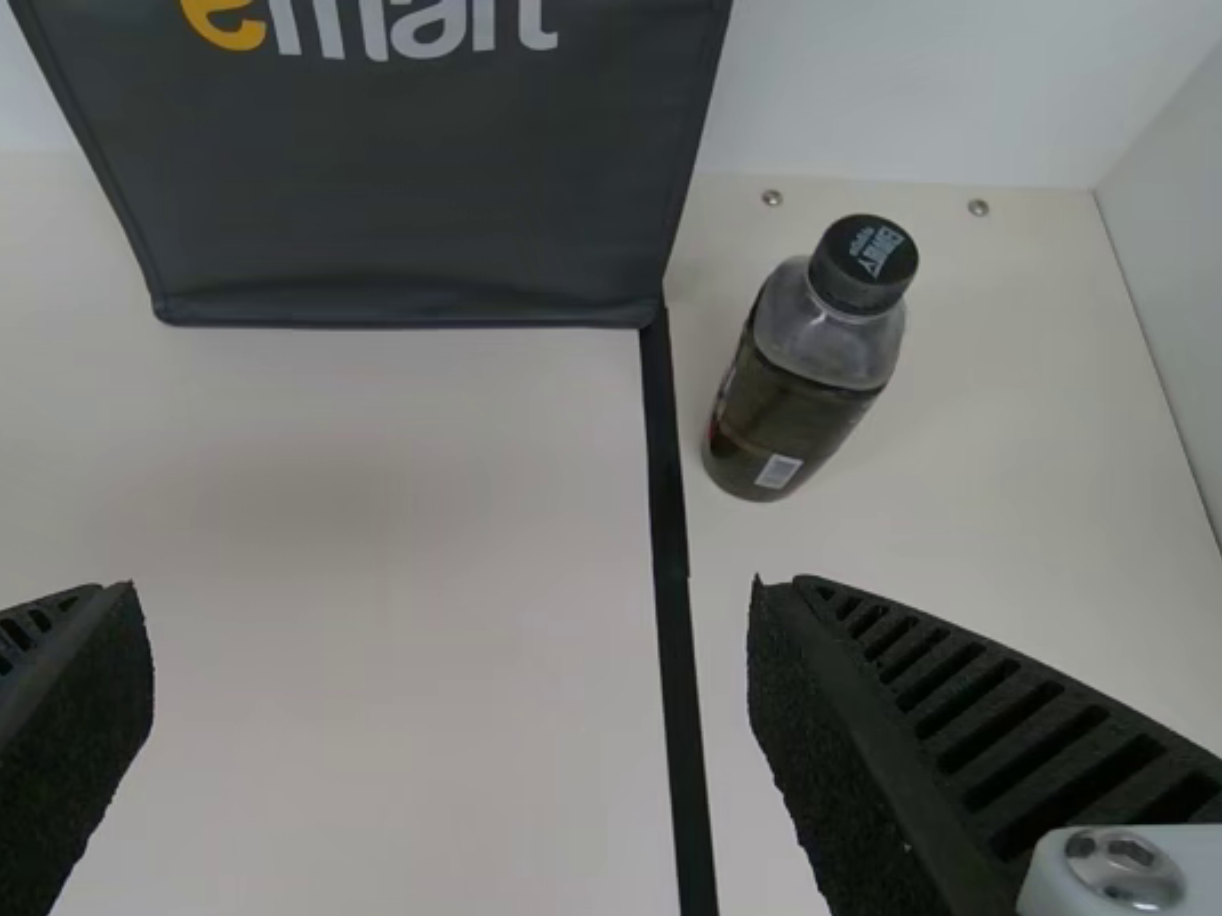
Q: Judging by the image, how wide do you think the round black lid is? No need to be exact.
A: 4 cm.
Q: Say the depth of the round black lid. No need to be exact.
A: 35 cm.
